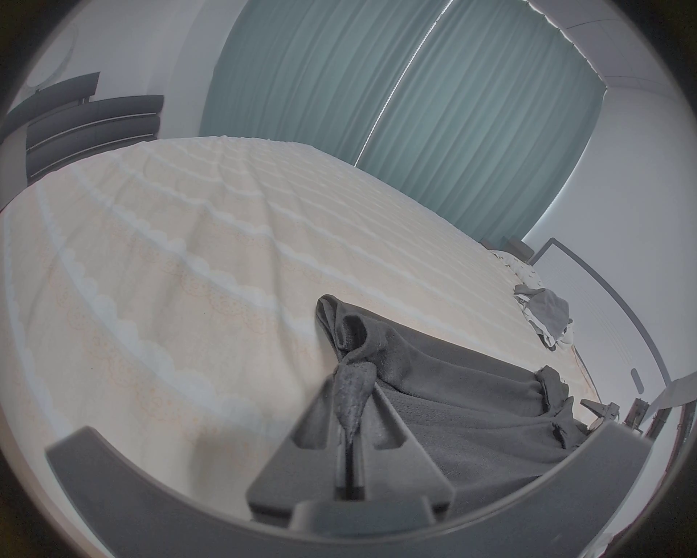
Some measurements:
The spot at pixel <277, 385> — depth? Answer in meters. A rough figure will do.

0.10 meters.

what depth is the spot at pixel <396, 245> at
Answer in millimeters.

343 millimeters.

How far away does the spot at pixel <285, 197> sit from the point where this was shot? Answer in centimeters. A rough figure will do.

28 centimeters.

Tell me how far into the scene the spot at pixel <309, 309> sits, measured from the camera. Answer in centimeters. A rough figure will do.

15 centimeters.

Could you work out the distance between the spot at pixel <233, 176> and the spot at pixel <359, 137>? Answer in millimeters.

1387 millimeters.

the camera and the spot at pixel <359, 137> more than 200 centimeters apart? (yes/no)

No.

